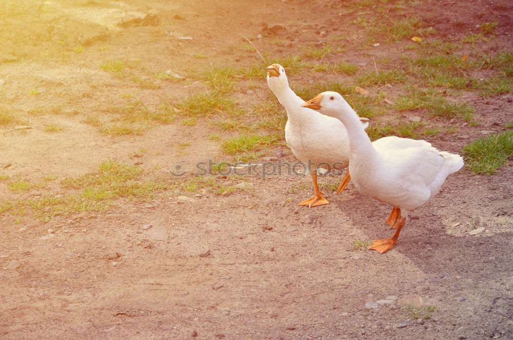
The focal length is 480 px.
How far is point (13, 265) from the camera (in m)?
4.301
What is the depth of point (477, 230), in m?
4.527
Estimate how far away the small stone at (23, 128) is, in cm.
675.8
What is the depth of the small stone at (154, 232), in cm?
484.0
